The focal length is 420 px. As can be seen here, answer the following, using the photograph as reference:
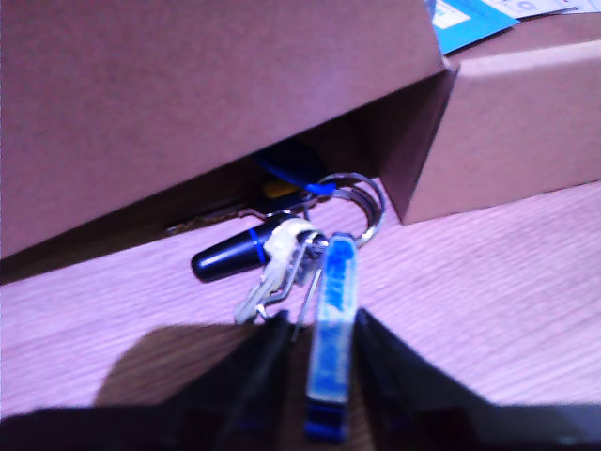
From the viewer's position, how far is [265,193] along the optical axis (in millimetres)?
160

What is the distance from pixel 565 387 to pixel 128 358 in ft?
0.443

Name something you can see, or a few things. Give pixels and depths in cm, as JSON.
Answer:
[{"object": "keys", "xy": [314, 273], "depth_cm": 14.7}]

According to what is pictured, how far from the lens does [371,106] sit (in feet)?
0.537

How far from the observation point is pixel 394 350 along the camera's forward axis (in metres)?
0.101

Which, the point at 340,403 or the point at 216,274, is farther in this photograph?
the point at 216,274

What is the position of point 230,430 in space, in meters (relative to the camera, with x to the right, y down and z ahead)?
(-0.014, 0.035, 0.075)

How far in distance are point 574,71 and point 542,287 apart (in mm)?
73

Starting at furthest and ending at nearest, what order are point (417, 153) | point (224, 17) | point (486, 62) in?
point (417, 153) → point (486, 62) → point (224, 17)

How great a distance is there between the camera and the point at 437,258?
15.6 cm

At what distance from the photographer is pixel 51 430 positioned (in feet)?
0.180

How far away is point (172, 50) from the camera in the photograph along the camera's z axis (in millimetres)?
87

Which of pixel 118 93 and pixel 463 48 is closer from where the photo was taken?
pixel 118 93

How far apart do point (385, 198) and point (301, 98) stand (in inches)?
2.93

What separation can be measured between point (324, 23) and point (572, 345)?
0.410 ft

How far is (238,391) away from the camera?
85 millimetres

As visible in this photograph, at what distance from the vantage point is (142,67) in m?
0.088

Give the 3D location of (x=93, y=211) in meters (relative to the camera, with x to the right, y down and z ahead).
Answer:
(-0.059, -0.006, 0.117)
